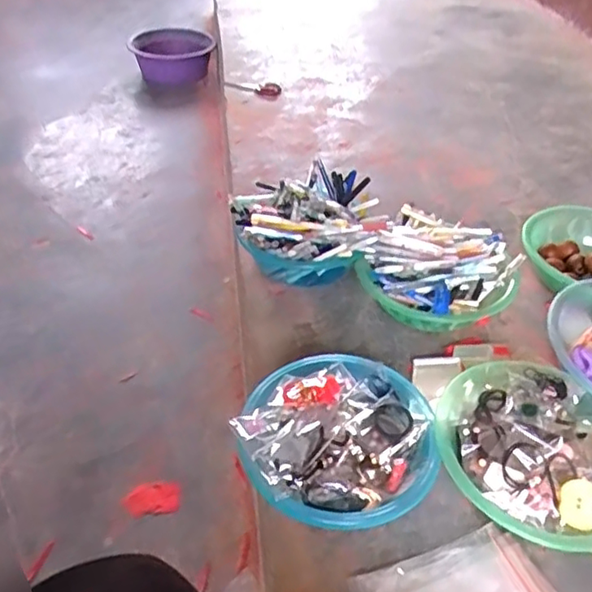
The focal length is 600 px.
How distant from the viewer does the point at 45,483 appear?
3.047 ft

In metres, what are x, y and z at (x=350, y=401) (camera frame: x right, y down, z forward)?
(0.063, 0.123, 0.707)

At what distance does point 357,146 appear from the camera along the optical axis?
1311 mm

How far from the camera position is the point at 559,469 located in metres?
0.646

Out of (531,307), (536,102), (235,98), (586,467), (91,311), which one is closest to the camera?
(586,467)

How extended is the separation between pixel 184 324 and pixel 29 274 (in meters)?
0.362

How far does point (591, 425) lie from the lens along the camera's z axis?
0.705m

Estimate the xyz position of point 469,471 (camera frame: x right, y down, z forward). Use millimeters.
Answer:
(190, 192, 660)

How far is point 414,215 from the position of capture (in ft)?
3.115

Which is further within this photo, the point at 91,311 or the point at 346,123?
the point at 346,123

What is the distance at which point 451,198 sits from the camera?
3.707 feet

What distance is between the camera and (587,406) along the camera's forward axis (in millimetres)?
723

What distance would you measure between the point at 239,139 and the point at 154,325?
441 millimetres

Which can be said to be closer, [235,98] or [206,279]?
[206,279]

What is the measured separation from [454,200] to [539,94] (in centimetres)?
68.9

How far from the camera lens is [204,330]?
45.19 inches

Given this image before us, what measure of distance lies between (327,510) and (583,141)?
111.1 centimetres

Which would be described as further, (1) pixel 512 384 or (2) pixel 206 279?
(2) pixel 206 279

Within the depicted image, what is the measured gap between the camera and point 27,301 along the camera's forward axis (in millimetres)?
1123

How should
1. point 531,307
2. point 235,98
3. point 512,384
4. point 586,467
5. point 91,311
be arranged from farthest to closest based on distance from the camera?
point 235,98
point 91,311
point 531,307
point 512,384
point 586,467

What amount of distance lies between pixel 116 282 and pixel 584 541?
0.935 metres

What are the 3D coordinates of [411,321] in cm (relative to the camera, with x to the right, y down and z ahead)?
(16.9, 3.7, 88.1)

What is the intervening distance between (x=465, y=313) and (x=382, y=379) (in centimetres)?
18.7
